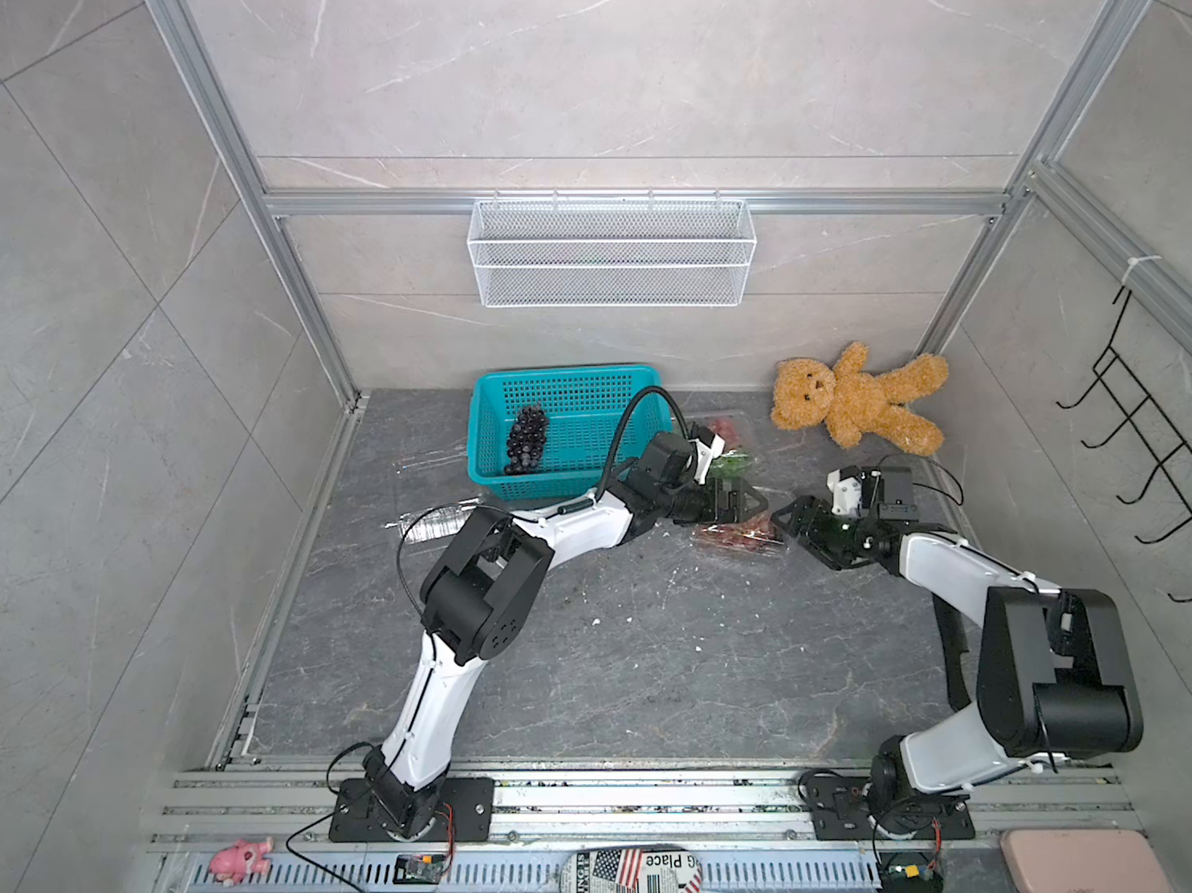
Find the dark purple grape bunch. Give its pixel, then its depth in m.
(525, 440), 1.107 m
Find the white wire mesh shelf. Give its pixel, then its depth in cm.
(522, 261), 90.0 cm
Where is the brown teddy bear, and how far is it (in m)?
(846, 395), 1.127 m
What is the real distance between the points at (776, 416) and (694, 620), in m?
0.458
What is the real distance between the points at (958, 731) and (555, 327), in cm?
89.0
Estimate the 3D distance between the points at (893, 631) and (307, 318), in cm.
114.2
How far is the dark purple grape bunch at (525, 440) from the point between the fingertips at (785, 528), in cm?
49.1
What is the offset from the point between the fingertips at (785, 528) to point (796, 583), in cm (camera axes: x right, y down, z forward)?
2.3, 9.3, 1.5
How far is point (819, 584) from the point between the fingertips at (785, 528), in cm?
11.3
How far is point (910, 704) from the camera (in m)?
0.839
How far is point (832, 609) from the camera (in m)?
0.934
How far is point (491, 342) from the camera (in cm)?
116.3
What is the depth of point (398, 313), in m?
1.107
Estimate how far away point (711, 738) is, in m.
0.812
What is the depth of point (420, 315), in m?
1.119
